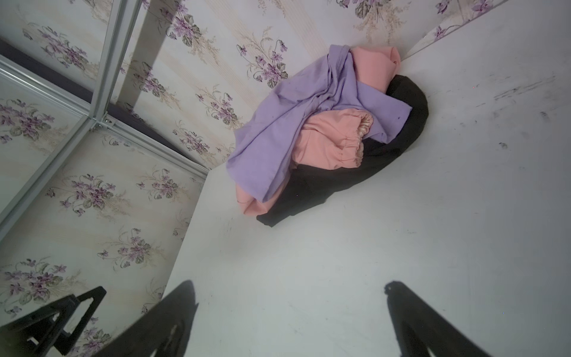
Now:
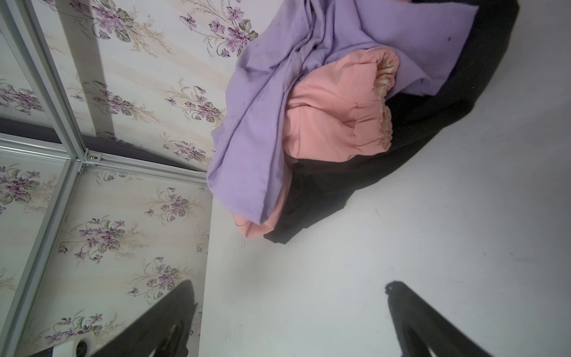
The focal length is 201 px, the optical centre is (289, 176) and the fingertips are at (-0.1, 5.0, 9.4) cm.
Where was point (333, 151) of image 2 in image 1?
[326, 162]
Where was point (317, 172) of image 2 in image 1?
[310, 175]
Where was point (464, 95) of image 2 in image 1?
[399, 146]
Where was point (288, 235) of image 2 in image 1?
[276, 219]
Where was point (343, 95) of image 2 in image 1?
[339, 130]
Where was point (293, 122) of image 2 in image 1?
[303, 138]
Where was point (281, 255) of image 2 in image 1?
[266, 235]
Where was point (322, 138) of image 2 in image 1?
[321, 152]
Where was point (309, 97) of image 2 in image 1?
[318, 126]
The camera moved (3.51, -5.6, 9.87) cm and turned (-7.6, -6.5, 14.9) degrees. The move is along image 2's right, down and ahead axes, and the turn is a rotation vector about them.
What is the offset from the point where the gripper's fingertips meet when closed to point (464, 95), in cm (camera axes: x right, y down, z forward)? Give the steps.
In image 1: (399, 146)
Lens distortion: small
Without the rotation = (399, 146) rotated by (7.6, 6.5, -14.9) degrees = (419, 81)
Disparity in x = 419 - 464 = -45 px
Pixels from centre = 419 - 289 = 130 px
Depth = (focal length × move right - pixels from centre × move ahead) / disparity = (201 × 3.51 - 130 × 9.87) / (-45) = (705.51 - 1283.1) / (-45) = -577.59 / (-45) = 12.8 cm
Right of the camera ≈ 11.2 cm
Down from the camera ≈ -4.9 cm
From the fingertips = (right, down, depth) - fingertips = (11.2, -4.9, 12.8) - (-0.1, 5.0, 9.4) = (11.3, -9.9, 3.4) cm
Between the fingers? no
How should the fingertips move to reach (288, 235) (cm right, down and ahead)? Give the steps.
In image 1: (276, 219)
Lens distortion: small
Without the rotation = (276, 219) rotated by (7.6, 6.5, -14.9) degrees = (307, 191)
Disparity in y = 191 - 235 = -44 px
Pixels from centre = 191 - 176 = 15 px
Depth = (focal length × move down - pixels from centre × move ahead) / disparity = (201 × (-5.6) - 15 × 9.87) / (-44) = (-1125.6 - 148.05) / (-44) = -1273.65 / (-44) = 28.9 cm
Right of the camera ≈ -0.1 cm
Down from the camera ≈ 7.9 cm
From the fingertips = (right, down, depth) - fingertips = (-0.1, 7.9, 28.9) - (-0.1, 5.0, 9.4) = (0.0, 2.9, 19.5) cm
Between the fingers? no
